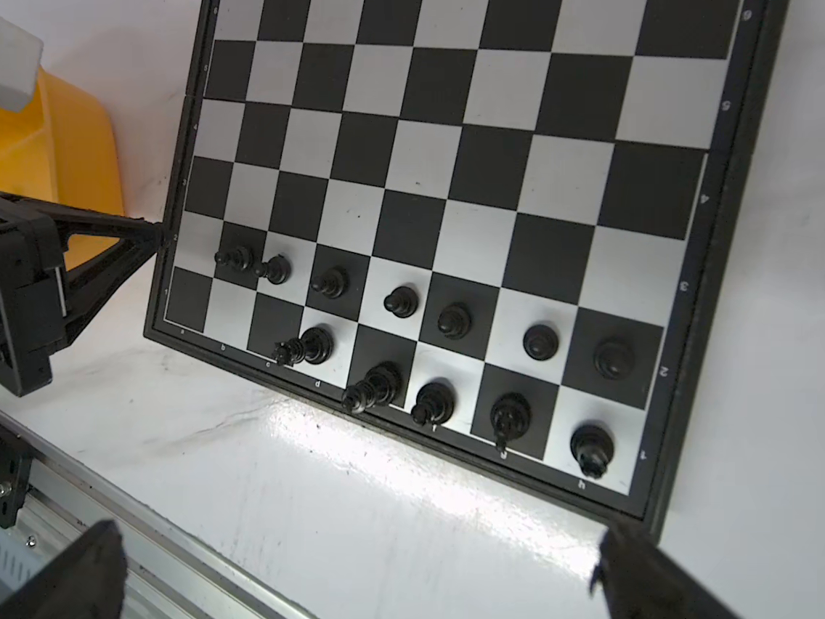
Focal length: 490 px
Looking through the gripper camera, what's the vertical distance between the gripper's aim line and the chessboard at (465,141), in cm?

3.0 cm up

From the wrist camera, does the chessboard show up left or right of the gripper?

right

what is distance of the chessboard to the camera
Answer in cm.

25.1 cm

